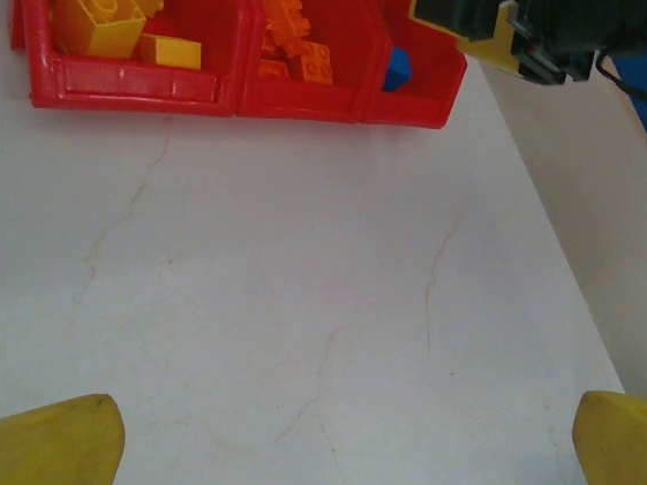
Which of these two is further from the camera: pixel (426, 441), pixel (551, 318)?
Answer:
Pixel (551, 318)
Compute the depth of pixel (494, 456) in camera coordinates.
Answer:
Around 38.9 centimetres
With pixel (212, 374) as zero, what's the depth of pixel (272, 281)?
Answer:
Around 4.6 centimetres
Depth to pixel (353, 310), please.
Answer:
Around 35.6 centimetres
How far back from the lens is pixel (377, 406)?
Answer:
Around 33.8 centimetres
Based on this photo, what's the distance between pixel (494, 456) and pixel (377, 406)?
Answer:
Around 13.8 centimetres
